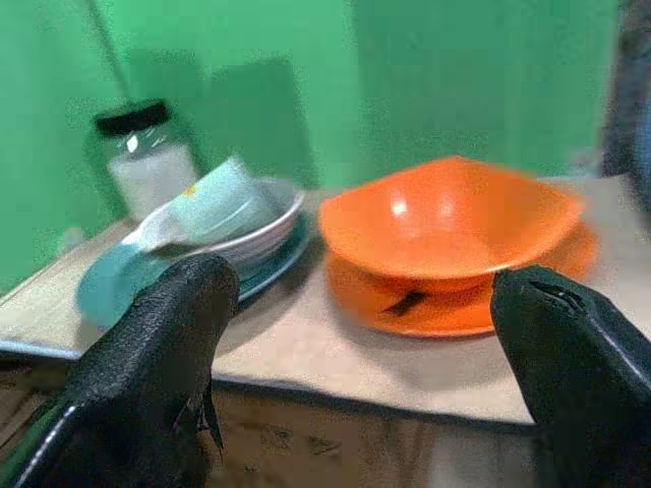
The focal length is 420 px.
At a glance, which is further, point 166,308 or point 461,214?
point 461,214

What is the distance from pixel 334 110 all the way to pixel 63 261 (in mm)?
384

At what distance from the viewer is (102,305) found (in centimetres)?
37.2

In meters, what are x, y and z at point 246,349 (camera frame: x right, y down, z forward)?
(-0.064, 0.083, 0.324)

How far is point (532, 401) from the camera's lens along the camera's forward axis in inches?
3.18

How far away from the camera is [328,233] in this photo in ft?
1.080

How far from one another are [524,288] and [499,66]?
41.8 cm

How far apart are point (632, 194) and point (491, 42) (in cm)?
20.7

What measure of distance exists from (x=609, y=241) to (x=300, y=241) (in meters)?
0.268

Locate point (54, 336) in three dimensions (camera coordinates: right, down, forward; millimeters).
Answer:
(-254, 86, 381)

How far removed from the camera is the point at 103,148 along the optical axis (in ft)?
1.727

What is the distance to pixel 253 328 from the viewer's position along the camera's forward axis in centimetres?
34.1

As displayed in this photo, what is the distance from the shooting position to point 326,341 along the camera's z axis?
1.034 ft

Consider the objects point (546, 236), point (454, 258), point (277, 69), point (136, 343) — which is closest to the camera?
point (136, 343)

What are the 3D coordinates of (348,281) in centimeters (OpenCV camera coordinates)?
(1.6, 3.1, 34.4)

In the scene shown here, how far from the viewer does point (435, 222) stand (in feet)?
1.258

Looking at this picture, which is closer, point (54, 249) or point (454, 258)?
point (454, 258)

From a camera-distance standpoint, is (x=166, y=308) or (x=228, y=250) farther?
(x=228, y=250)

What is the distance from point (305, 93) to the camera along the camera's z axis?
50.7cm

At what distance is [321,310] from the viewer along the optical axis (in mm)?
345

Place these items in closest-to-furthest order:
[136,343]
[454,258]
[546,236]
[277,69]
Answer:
[136,343], [546,236], [454,258], [277,69]

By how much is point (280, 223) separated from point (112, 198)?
1.115ft

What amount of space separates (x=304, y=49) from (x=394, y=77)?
4.35 inches
